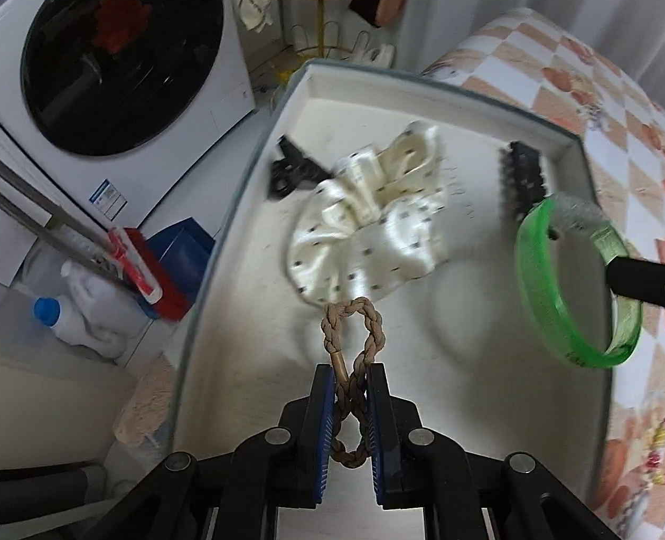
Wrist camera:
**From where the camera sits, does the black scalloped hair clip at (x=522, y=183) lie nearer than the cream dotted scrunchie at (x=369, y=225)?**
nope

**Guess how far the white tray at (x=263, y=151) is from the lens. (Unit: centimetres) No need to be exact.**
approximately 17 centimetres

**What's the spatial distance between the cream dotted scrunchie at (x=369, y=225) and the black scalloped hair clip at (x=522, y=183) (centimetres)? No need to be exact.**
approximately 12 centimetres

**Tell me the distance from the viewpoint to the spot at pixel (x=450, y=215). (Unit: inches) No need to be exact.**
approximately 7 inches

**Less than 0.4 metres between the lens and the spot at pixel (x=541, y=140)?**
yep

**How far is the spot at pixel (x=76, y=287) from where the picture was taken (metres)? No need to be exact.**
approximately 0.55 metres

